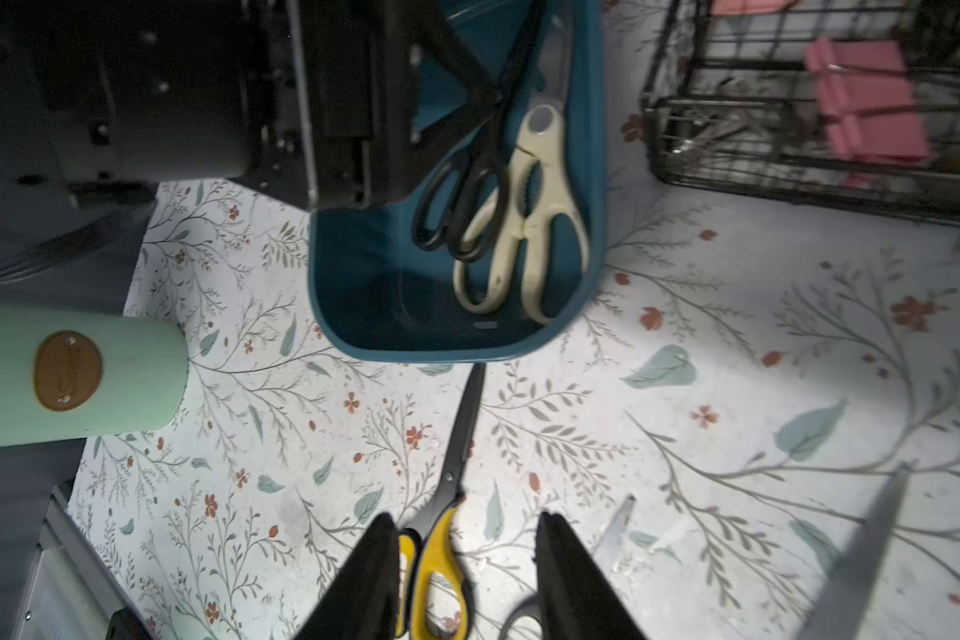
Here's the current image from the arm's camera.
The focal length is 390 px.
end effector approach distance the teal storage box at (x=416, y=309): 173 millimeters
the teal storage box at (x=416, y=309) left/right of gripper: left
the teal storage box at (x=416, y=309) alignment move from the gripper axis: left: 40 millimeters, then down: 27 millimeters
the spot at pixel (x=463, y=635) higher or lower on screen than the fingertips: lower
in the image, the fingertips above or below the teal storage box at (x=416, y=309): below
